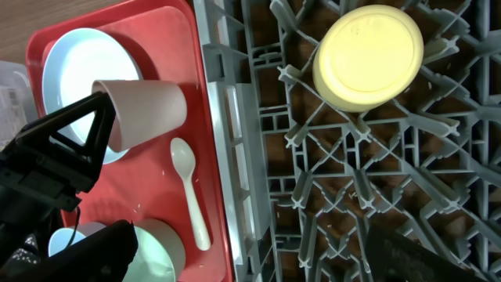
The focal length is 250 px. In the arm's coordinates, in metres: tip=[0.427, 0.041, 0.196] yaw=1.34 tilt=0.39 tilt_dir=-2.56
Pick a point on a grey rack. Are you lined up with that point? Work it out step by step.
Grey rack: at (263, 194)
Spot straight below the gripper: (299, 146)
Offset right in the picture ≈ -0.035 m
Offset up in the picture ≈ -0.053 m
Picture right, in the arm's axes = (cos(yaw), sin(yaw)) = (cos(1.34), sin(1.34)) = (0.229, 0.973)
Picture up, in the arm's axes = (-sin(yaw), cos(yaw)) = (-0.973, 0.229)
Move = offset right * picture right + offset up * picture up = -0.035 * (0.229, 0.973) + (-0.053) * (-0.973, 0.229) = (0.044, -0.046) m
Goal = tip + move = (0.427, 0.041) + (0.044, -0.046) = (0.471, -0.005) m
Length of the move = sqrt(0.044^2 + (-0.046)^2) = 0.064 m
Lined up (within 0.02 m)? 0.064 >= 0.02, so no
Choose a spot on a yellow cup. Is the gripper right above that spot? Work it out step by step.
Yellow cup: at (368, 61)
Spot straight below the gripper: (299, 146)
Offset right in the picture ≈ 0.048 m
Offset up in the picture ≈ 0.072 m
Picture right, in the arm's axes = (cos(yaw), sin(yaw)) = (cos(1.34), sin(1.34)) = (0.229, 0.973)
Picture up, in the arm's axes = (-sin(yaw), cos(yaw)) = (-0.973, 0.229)
Move = offset right * picture right + offset up * picture up = 0.048 * (0.229, 0.973) + 0.072 * (-0.973, 0.229) = (-0.059, 0.063) m
Goal = tip + move = (0.427, 0.041) + (-0.059, 0.063) = (0.368, 0.104) m
Length of the move = sqrt((-0.059)^2 + 0.063^2) = 0.086 m
Lined up (within 0.02 m)? 0.086 >= 0.02, so no
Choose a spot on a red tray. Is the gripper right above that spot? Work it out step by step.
Red tray: at (136, 193)
Spot straight below the gripper: (299, 146)
Offset right in the picture ≈ -0.234 m
Offset up in the picture ≈ -0.087 m
Picture right, in the arm's axes = (cos(yaw), sin(yaw)) = (cos(1.34), sin(1.34)) = (0.229, 0.973)
Picture up, in the arm's axes = (-sin(yaw), cos(yaw)) = (-0.973, 0.229)
Move = offset right * picture right + offset up * picture up = -0.234 * (0.229, 0.973) + (-0.087) * (-0.973, 0.229) = (0.031, -0.248) m
Goal = tip + move = (0.427, 0.041) + (0.031, -0.248) = (0.458, -0.207) m
Length of the move = sqrt(0.031^2 + (-0.248)^2) = 0.250 m
Lined up (within 0.02 m)? 0.250 >= 0.02, so no
